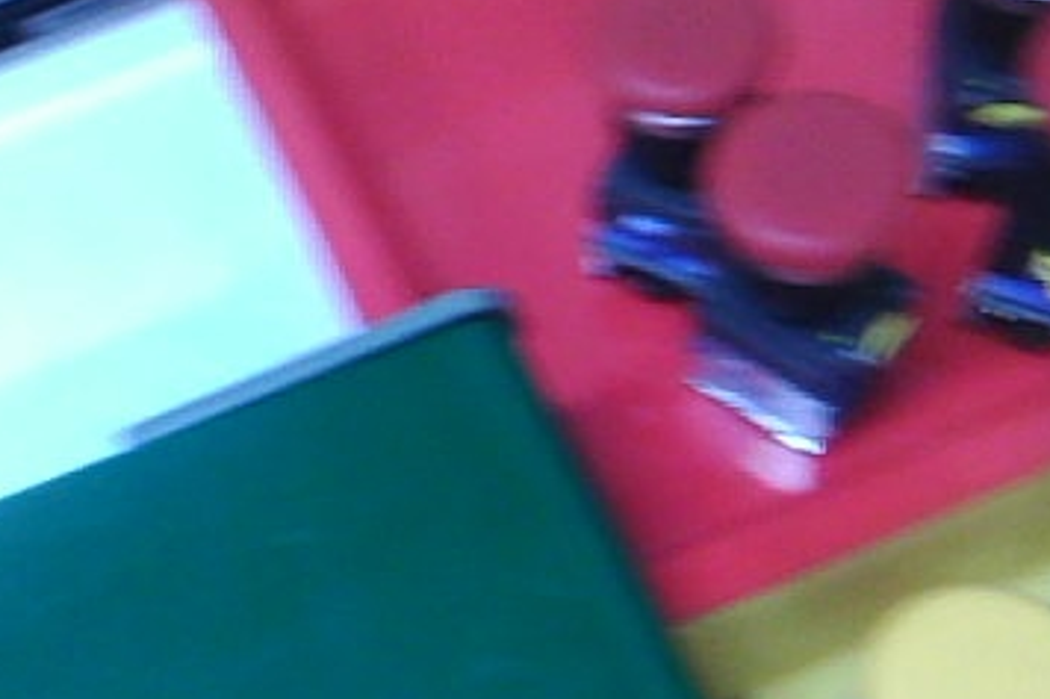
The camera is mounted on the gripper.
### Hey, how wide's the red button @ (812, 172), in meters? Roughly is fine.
0.03

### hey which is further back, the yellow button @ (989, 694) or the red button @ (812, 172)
red button

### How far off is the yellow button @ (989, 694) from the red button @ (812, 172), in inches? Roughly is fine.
4

